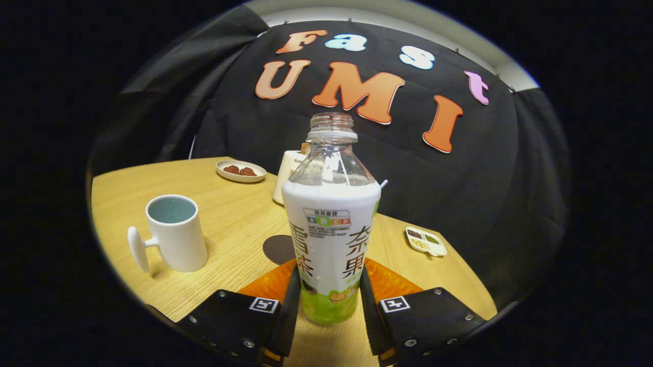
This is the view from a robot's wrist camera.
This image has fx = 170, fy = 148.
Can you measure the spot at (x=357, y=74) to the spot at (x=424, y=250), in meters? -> About 0.807 m, straight-line.
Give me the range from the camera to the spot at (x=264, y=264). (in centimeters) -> Somewhere near 22.6 cm.
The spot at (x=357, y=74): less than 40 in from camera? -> Yes
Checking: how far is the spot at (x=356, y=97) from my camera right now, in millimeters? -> Around 586 mm.
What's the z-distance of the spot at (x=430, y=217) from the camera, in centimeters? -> It's 66.6 cm away.
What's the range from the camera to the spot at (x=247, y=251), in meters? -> The depth is 0.241 m.
